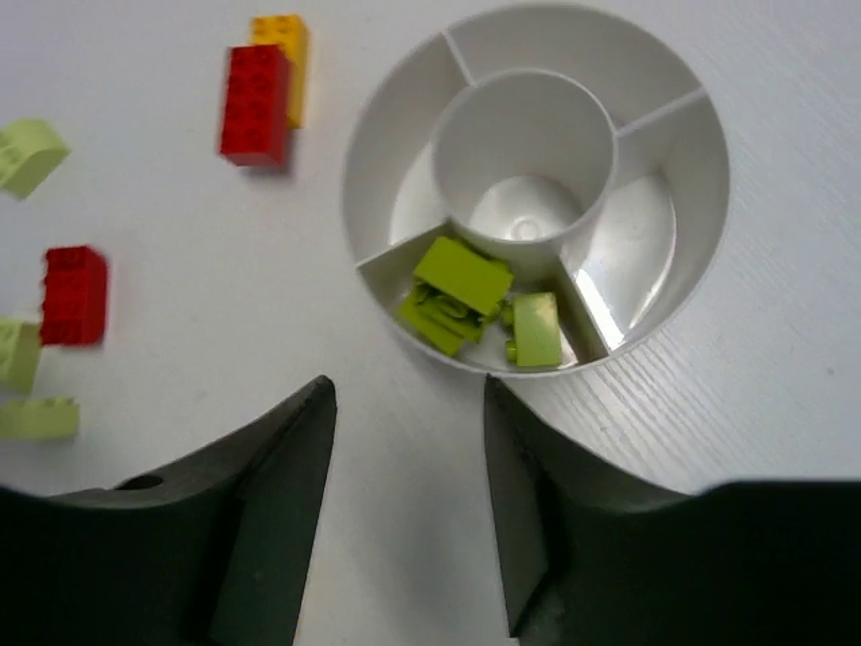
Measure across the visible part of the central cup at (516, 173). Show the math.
Physical size ≈ 6.4 cm
Endpoints: (487, 254), (554, 73)
Apparent size = √((554 − 487)² + (254 − 73)²) = 193 px
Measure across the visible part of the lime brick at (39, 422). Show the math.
Physical size ≈ 2.3 cm
Endpoints: (39, 400), (39, 439)
Apparent size = 439 − 400 = 39 px
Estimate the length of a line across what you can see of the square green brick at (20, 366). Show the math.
Physical size ≈ 4.6 cm
Endpoints: (20, 322), (20, 392)
Apparent size = 392 − 322 = 70 px
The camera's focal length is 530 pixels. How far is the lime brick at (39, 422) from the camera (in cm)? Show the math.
Distance from the camera = focal length × physical size / apparent size = 530 × 2.3 / 39 = 31.3 cm
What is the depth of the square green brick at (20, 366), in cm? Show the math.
Distance from the camera = focal length × physical size / apparent size = 530 × 4.6 / 70 = 34.8 cm
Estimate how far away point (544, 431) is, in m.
0.104
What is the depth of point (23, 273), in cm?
35.7
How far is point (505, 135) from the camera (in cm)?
21.0
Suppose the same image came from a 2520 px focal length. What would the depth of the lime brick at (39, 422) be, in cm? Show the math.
Distance from the camera = focal length × physical size / apparent size = 2520 × 2.3 / 39 = 148.6 cm
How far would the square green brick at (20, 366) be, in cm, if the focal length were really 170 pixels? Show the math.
Distance from the camera = focal length × physical size / apparent size = 170 × 4.6 / 70 = 11.2 cm
